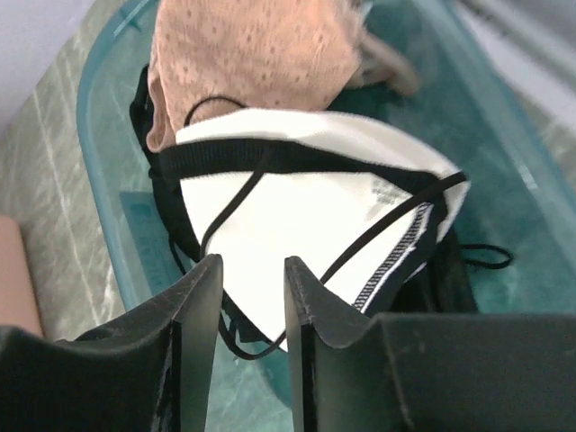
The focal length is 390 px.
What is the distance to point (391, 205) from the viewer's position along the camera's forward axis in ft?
0.66

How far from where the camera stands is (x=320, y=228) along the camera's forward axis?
0.21 metres

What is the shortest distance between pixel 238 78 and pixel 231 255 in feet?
0.38

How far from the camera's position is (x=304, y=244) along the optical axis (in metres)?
0.22

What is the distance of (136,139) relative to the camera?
29.7 cm

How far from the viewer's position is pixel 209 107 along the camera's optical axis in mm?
245

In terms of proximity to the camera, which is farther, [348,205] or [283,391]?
[283,391]

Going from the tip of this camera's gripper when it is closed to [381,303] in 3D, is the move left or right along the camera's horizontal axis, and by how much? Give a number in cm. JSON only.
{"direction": "right", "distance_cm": 6.3}

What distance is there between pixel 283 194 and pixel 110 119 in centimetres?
16.4

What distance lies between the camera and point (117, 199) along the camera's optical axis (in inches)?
10.87

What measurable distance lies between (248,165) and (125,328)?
14.5 centimetres

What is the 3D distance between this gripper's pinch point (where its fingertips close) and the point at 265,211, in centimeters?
7.3

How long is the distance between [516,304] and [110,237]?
26.6cm

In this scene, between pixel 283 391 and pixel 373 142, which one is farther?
pixel 283 391

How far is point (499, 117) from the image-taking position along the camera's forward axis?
0.18 metres

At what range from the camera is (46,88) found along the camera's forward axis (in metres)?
0.44

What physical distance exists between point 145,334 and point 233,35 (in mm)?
220

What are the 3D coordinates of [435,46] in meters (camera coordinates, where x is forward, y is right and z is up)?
(0.255, 0.095, 0.110)

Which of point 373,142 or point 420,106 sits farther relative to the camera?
point 420,106

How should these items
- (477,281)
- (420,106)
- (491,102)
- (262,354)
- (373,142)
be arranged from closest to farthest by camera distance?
(491,102), (373,142), (262,354), (477,281), (420,106)

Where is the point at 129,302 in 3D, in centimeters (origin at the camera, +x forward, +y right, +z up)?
(25.5, -10.6, -5.8)

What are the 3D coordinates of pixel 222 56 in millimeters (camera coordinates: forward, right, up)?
(247, -42, 102)

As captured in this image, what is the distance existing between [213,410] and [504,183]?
10.98 inches

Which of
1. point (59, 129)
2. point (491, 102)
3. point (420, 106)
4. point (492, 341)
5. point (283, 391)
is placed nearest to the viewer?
point (492, 341)

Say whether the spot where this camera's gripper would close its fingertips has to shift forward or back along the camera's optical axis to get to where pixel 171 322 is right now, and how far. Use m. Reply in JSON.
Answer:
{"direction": "back", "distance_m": 0.068}

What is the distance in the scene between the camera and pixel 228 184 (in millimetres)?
215

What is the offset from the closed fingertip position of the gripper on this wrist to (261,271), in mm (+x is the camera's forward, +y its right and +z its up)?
(74, -2, -14)
